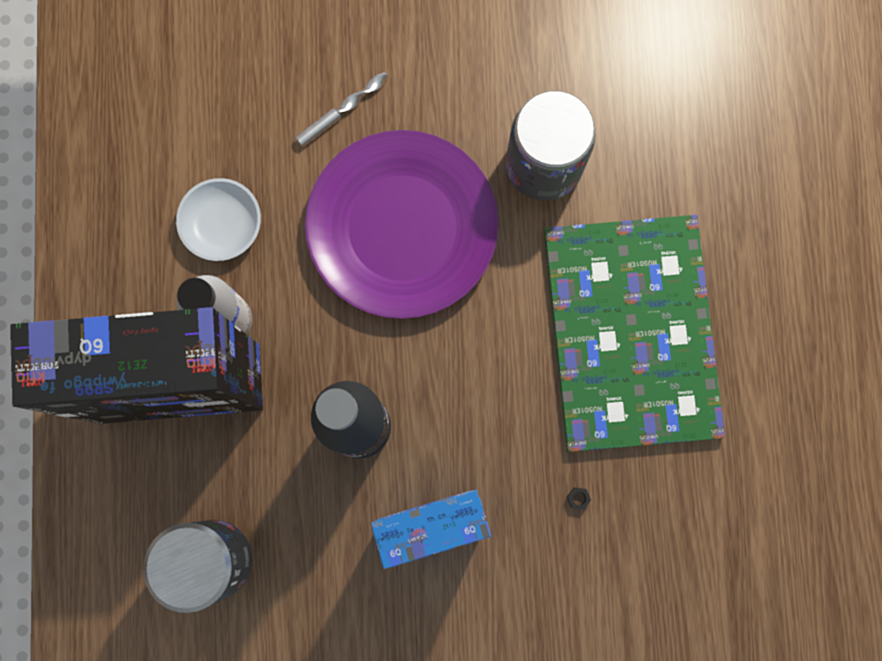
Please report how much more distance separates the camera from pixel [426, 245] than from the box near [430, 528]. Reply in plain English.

Roughly 8.2 in.

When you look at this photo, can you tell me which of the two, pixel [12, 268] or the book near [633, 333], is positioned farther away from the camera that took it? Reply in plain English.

Pixel [12, 268] sits farther back.

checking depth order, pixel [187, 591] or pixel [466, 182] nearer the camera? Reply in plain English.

Pixel [187, 591], it seems.

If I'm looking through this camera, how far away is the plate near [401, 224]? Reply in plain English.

Roughly 42.3 in from the viewpoint.

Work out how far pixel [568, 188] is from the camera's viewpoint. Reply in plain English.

Roughly 41.3 in.

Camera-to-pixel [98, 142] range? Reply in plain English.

I'd say 42.9 in.

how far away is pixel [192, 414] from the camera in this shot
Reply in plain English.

Roughly 40.6 in.

